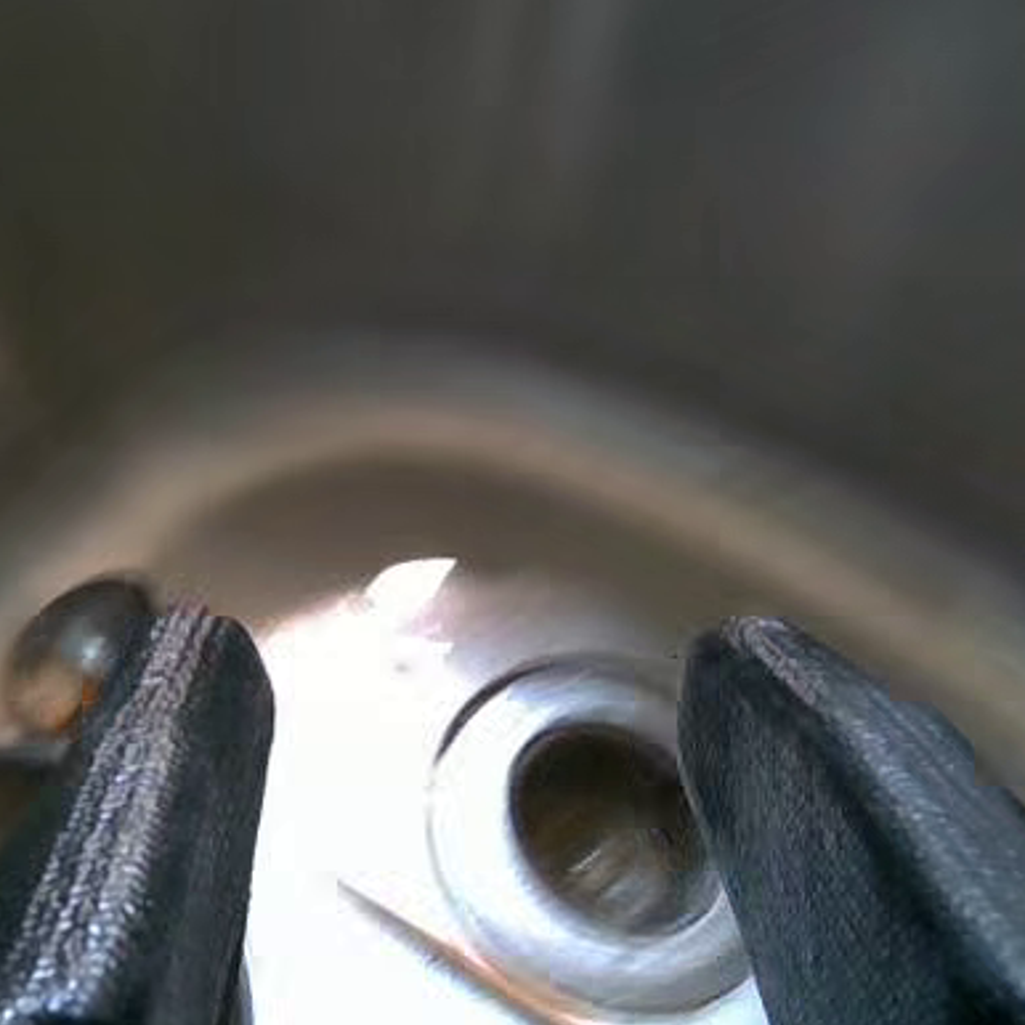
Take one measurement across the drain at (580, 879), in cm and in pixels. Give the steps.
Actual size ≈ 9.9 cm
Endpoints: (523, 672), (617, 1010)
Size in the image = √((617 − 523)² + (1010 − 672)²) = 351 px
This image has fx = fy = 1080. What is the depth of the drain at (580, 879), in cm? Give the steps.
Distance = focal length × actual size / size in the image = 1080 × 9.9 / 351 = 30.5 cm
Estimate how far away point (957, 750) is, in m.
0.073
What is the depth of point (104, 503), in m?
0.327
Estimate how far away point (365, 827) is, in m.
0.306
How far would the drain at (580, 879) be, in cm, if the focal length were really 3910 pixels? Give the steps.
Distance = focal length × actual size / size in the image = 3910 × 9.9 / 351 = 110.3 cm
